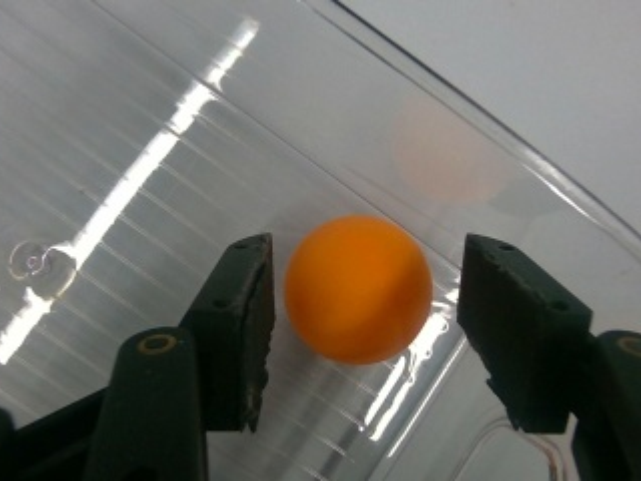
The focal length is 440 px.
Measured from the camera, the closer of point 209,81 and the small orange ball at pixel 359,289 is the small orange ball at pixel 359,289.
